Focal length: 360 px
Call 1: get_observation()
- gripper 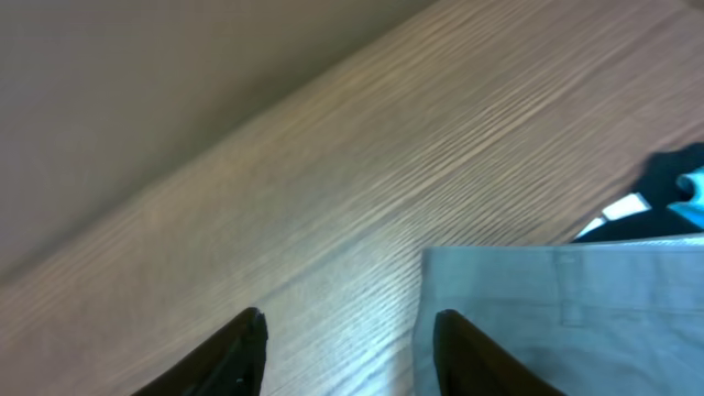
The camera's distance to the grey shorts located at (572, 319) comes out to 236 mm.
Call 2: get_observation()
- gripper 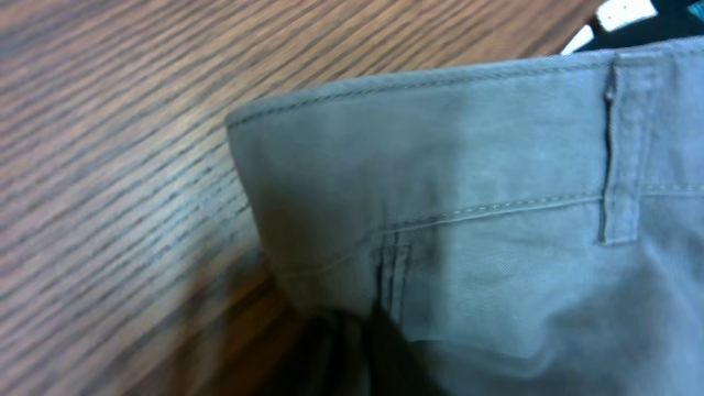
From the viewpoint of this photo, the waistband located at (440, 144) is 116 mm away.
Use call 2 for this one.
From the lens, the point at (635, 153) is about 129 mm away.
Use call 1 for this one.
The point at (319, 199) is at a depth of 326 mm.
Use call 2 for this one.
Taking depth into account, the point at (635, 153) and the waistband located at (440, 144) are 76 mm apart.
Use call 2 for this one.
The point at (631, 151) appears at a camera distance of 129 mm.
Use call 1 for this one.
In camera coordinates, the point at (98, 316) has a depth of 328 mm.
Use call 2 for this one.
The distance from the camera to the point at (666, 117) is 132 mm.
